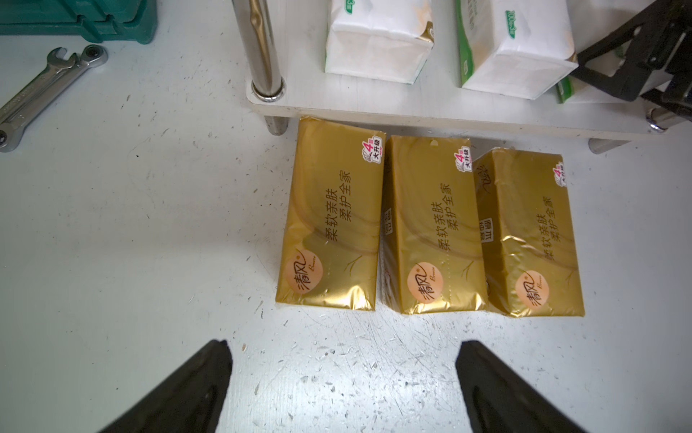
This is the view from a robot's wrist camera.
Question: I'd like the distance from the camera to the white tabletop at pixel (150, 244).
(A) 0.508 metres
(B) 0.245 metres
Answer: B

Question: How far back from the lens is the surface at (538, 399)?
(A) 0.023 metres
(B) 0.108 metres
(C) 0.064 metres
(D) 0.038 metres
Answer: C

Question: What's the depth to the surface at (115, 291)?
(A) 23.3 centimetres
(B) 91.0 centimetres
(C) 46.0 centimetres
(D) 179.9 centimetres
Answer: A

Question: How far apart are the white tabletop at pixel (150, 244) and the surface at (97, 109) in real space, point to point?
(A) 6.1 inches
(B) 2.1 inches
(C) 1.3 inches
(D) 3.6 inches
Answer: A

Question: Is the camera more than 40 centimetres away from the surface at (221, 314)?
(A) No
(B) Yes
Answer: A

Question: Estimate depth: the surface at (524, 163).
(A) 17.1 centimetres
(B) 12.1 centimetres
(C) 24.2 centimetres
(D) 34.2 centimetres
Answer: C

